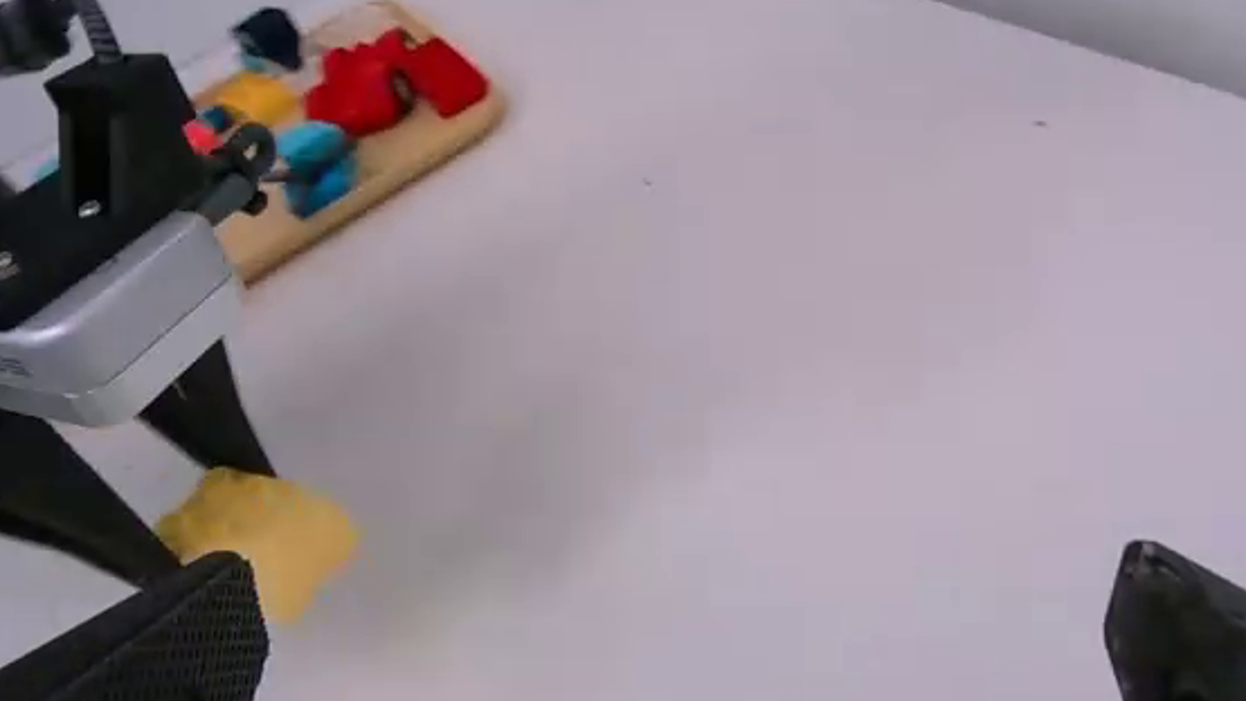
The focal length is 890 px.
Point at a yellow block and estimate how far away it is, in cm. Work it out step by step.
Position in the image: (295, 533)
Opposite edges: (195, 490), (330, 579)
Apparent size = √((330 − 195)² + (579 − 490)²) = 162 px
Real size ≈ 4.6 cm
Distance from the camera = focal length × real size ÷ apparent size = 890 × 4.6 ÷ 162 = 25.3 cm
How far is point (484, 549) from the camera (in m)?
0.299
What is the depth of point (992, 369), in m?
0.286
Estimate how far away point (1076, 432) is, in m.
0.262
